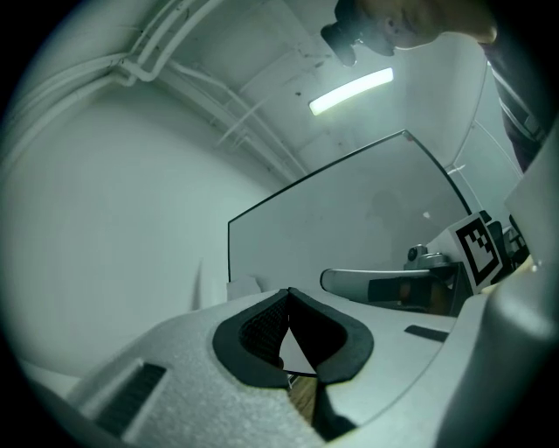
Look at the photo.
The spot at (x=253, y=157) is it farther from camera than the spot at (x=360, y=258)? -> Yes.
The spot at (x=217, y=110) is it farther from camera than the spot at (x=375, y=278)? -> Yes.
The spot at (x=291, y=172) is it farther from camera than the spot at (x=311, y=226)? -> Yes.
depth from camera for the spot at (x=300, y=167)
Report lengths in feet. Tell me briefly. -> Looks like 9.1 ft.
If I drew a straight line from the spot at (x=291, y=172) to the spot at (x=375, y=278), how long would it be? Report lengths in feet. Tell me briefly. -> Approximately 10.1 ft.
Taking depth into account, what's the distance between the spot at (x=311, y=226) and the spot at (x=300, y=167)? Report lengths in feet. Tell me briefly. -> Somewhere around 8.3 ft.
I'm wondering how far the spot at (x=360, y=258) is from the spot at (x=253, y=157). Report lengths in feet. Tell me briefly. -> Estimated: 9.0 ft.
